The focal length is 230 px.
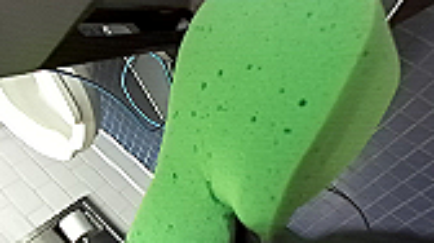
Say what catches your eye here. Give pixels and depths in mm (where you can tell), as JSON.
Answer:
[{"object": "toilet", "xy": [45, 117], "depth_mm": 756}, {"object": "sponge", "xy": [277, 117]}, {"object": "thin blue cable", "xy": [122, 81]}, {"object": "dark tiled floor", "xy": [393, 161], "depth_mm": 609}, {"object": "paper roll holder", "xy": [73, 226], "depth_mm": 860}]

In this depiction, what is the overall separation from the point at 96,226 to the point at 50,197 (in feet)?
0.78

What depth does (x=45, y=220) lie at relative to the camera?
0.87m

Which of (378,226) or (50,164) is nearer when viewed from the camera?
(378,226)

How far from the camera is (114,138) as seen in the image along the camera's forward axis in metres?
1.22

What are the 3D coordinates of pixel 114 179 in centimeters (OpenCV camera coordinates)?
(-46.3, 27.1, 108.7)

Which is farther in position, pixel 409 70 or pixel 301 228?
pixel 301 228

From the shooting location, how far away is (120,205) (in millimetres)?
1008

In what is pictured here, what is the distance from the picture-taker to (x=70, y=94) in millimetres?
565

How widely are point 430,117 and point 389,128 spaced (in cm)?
8.4

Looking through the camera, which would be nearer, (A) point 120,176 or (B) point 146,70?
(B) point 146,70

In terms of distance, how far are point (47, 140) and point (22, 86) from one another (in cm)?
26.6

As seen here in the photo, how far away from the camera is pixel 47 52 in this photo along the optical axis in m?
0.14

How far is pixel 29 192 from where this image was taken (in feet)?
3.04

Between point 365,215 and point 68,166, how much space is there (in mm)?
1210

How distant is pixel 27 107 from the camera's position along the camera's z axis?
2.488 ft

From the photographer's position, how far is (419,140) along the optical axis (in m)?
0.57

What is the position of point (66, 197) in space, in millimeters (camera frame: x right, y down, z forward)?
(-619, 317, 958)
